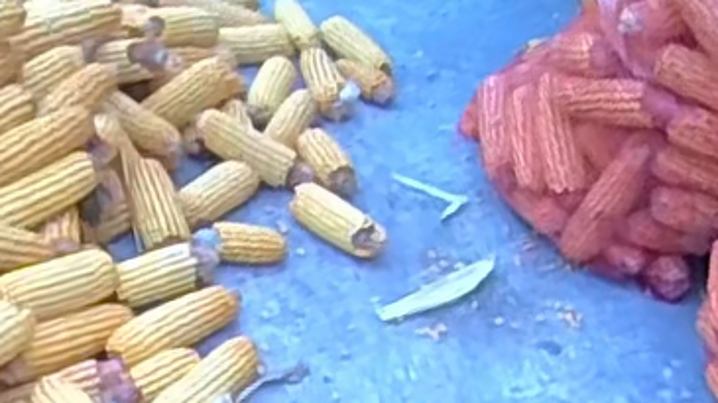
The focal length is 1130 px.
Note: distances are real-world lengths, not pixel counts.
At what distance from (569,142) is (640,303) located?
0.20 m

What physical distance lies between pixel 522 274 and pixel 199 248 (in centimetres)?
36.8

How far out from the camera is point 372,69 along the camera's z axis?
5.045 feet

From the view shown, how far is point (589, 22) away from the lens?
1250 millimetres

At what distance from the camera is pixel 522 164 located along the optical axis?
1.30 m

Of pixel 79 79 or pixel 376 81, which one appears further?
pixel 376 81

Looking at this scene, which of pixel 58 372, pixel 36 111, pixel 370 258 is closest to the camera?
pixel 58 372

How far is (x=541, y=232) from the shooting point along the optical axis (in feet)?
4.30

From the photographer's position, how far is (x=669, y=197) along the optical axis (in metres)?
1.21

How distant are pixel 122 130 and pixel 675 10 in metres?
0.60

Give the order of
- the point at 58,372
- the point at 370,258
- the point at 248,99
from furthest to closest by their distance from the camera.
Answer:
the point at 248,99 → the point at 370,258 → the point at 58,372

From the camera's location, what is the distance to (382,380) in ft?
3.77

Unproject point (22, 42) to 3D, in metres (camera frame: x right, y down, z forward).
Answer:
(-0.357, -0.169, 1.200)

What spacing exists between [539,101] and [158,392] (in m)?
0.55

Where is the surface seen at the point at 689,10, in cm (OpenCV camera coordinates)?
(32.8, -18.9, 113.5)

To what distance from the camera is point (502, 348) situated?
1208 millimetres

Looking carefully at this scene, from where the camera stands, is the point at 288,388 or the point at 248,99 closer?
the point at 288,388

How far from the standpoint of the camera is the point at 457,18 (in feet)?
5.72

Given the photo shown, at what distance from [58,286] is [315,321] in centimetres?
27.8

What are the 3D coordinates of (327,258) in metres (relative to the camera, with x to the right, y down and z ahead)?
(-0.036, 0.064, 1.280)

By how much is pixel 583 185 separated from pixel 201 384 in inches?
18.93

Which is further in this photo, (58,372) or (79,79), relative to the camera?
(79,79)

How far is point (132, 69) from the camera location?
53.32 inches
